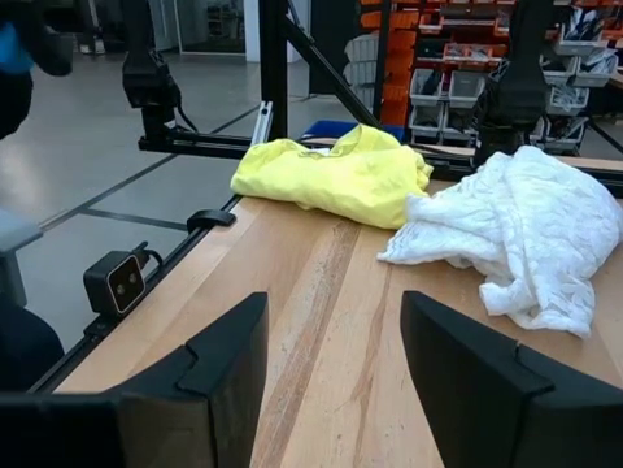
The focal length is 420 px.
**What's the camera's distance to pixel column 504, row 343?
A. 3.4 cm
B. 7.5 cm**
B

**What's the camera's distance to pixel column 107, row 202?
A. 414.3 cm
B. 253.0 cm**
B

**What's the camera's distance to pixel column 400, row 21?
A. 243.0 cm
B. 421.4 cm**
A

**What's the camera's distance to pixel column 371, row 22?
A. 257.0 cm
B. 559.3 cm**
A

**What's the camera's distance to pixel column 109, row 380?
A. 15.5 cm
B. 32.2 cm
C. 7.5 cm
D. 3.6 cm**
B

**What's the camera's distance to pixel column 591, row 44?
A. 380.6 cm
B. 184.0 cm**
B

